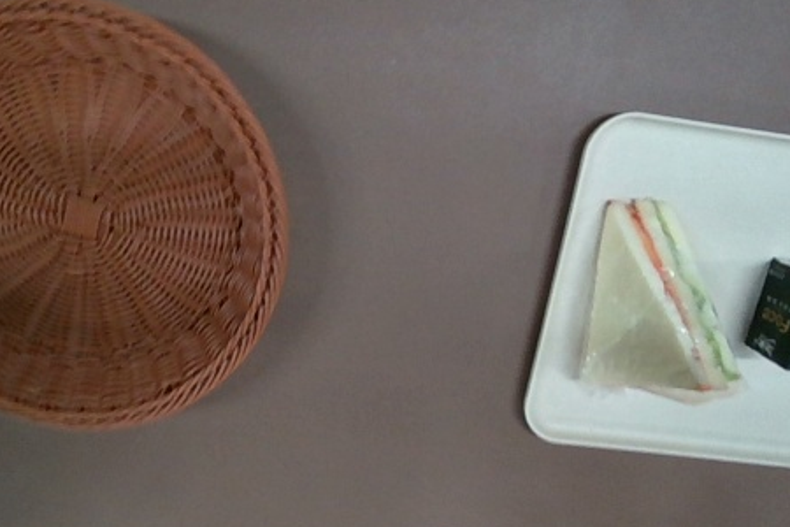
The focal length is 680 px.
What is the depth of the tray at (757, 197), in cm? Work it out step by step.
Physical size ≈ 27.2 cm
Edge pixels: (704, 458), (738, 129)
Size in pixels = √((738 − 704)² + (458 − 129)²) = 331 px
Depth = focal length × physical size / size in pixels = 680 × 27.2 / 331 = 55.9 cm
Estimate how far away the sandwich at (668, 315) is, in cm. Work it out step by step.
Physical size ≈ 13.0 cm
Edge pixels: (657, 393), (682, 230)
Size in pixels = √((682 − 657)² + (393 − 230)²) = 165 px
Depth = focal length × physical size / size in pixels = 680 × 13.0 / 165 = 53.6 cm
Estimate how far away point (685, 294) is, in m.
0.527
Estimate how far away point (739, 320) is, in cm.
53.9
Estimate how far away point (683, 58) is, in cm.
48.1
